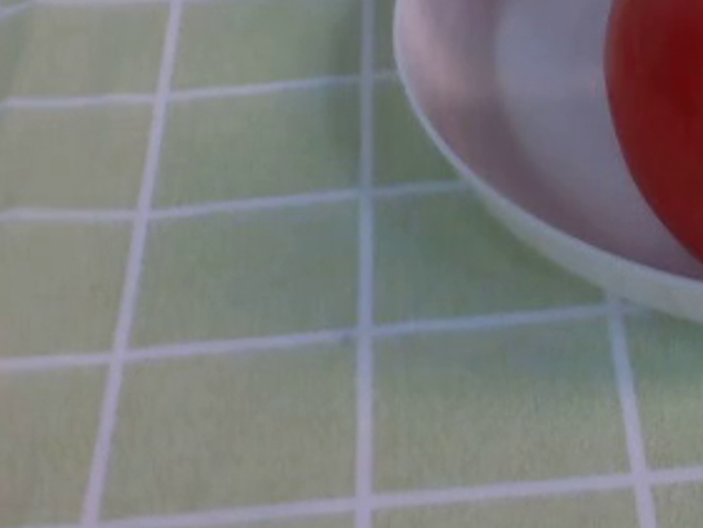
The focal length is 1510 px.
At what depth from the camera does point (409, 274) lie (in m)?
0.297

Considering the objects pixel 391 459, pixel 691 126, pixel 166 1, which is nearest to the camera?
pixel 691 126

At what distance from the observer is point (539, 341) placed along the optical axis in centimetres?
28.0

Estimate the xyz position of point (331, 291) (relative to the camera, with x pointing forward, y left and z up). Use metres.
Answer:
(0.297, 0.004, -0.005)

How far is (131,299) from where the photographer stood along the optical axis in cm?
30.4

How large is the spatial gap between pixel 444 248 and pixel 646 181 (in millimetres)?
54

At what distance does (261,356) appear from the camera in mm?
288

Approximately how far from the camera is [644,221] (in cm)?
29.4

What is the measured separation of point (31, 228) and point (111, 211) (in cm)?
1.7

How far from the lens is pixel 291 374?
284 millimetres

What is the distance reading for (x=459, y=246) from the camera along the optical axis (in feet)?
0.986

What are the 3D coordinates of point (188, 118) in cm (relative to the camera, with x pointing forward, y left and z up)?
(34.2, 3.7, 3.3)

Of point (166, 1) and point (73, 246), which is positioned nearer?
point (73, 246)

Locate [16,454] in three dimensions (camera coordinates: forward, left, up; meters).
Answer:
(0.281, 0.060, -0.034)

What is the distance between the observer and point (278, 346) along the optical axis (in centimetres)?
29.0

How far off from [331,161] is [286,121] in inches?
0.72

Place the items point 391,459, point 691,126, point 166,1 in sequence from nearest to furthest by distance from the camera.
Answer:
1. point 691,126
2. point 391,459
3. point 166,1

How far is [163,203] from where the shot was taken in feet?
1.061

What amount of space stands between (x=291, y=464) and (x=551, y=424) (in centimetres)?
4.6

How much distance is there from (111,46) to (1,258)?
0.235ft

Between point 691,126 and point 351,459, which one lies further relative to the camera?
point 351,459

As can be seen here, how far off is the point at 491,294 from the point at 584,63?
0.070 meters
